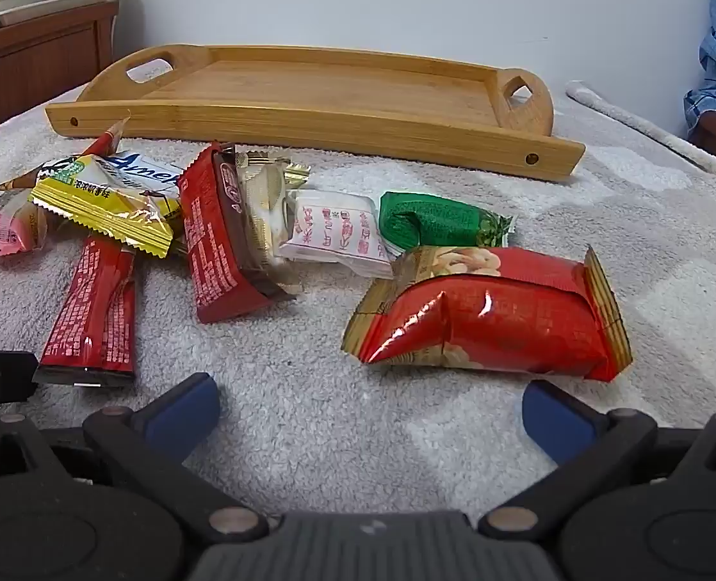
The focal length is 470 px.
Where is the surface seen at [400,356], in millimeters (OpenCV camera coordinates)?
(13, 21, 149)

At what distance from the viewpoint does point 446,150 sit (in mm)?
270

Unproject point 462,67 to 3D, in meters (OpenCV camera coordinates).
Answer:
(0.110, -0.235, 0.458)

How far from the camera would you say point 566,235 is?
22.7 cm

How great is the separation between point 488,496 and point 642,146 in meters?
0.41

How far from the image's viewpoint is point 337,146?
282 millimetres

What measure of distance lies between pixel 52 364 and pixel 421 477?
12.7 cm

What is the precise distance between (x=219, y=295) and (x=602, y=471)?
5.29 inches

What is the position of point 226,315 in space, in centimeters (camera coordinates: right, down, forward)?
(-4.9, 0.9, 17.3)

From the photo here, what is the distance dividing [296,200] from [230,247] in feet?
0.15

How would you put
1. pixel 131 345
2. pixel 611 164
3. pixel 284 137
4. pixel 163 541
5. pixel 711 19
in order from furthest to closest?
pixel 711 19 → pixel 611 164 → pixel 284 137 → pixel 131 345 → pixel 163 541

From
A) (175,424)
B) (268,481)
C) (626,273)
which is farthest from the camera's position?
(626,273)

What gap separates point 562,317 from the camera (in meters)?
0.14

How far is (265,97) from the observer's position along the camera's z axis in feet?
1.17

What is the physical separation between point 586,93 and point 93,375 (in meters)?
0.63

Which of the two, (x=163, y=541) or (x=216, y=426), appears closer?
(x=163, y=541)

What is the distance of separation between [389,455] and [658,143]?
0.49 m

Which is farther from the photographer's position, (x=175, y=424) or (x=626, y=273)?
(x=626, y=273)

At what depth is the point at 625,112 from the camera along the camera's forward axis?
48.2 centimetres

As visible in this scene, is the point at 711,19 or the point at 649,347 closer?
the point at 649,347

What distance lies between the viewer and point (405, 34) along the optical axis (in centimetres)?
64.7

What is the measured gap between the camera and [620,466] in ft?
0.22

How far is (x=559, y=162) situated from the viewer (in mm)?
262
